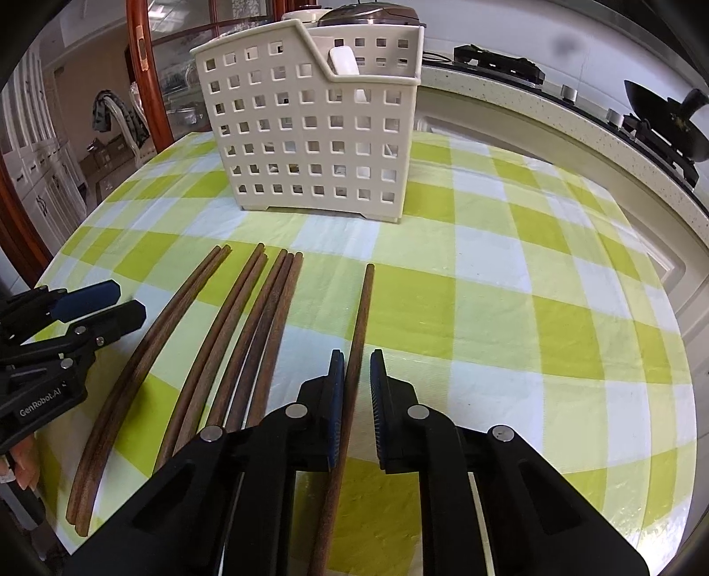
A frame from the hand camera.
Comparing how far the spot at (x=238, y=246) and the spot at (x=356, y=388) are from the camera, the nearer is the spot at (x=356, y=388).
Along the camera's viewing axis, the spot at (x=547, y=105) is 25.8 cm out.
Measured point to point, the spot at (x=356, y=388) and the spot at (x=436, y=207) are 16.2 cm apart.
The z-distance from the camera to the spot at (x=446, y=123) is 42.3 cm.
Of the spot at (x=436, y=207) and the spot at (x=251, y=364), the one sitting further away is the spot at (x=436, y=207).
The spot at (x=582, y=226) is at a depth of 20.9 cm.
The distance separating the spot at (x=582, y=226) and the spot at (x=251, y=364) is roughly 32.0 cm.
